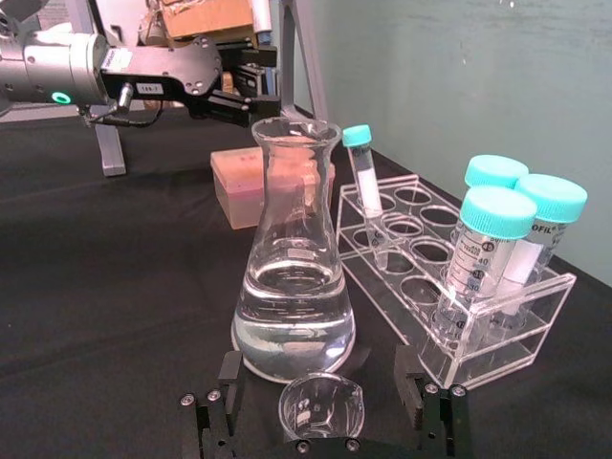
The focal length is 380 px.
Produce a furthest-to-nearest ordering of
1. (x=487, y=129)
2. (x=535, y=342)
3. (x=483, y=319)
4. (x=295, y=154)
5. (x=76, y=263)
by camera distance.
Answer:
(x=487, y=129) > (x=76, y=263) > (x=535, y=342) > (x=483, y=319) > (x=295, y=154)

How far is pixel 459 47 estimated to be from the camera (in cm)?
82.1

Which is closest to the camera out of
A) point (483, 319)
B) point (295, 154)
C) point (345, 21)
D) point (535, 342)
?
point (295, 154)

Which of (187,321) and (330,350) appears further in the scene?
(187,321)

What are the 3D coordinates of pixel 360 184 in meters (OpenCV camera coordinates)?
(0.043, -0.036, 0.289)

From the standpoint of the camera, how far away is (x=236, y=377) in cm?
14.1

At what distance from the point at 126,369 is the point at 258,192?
0.193m

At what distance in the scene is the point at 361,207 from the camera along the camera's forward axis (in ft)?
0.986

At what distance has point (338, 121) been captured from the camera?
1343 mm

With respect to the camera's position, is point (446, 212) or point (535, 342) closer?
point (535, 342)

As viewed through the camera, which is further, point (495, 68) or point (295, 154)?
point (495, 68)

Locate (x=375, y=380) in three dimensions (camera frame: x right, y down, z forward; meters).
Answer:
(0.046, 0.096, 0.242)

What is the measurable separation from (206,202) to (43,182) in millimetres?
216

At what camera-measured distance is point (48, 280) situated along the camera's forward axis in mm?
310

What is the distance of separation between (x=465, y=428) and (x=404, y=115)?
101.1cm

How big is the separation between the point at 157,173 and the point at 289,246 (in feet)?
1.131

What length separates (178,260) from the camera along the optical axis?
337mm

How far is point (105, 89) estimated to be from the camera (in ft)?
1.035

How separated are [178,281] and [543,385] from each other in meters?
0.276

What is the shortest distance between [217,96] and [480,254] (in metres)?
0.231

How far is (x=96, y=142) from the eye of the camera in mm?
574

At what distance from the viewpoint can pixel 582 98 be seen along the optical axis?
0.629 m

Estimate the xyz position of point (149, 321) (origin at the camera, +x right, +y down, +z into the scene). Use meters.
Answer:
(-0.114, 0.067, 0.275)
